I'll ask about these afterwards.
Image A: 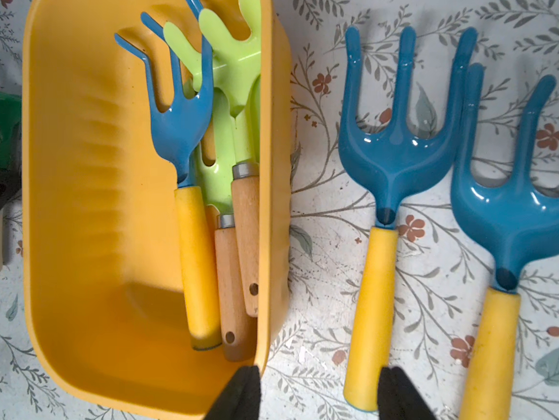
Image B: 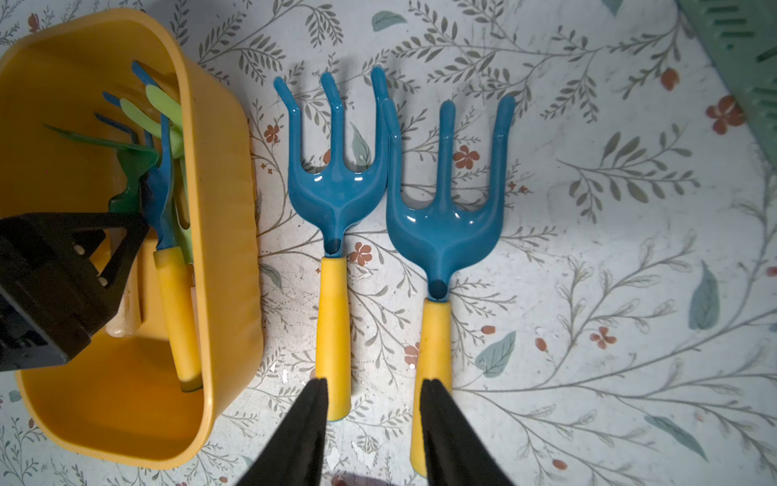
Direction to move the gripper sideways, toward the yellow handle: left.
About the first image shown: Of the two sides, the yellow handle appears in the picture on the right.
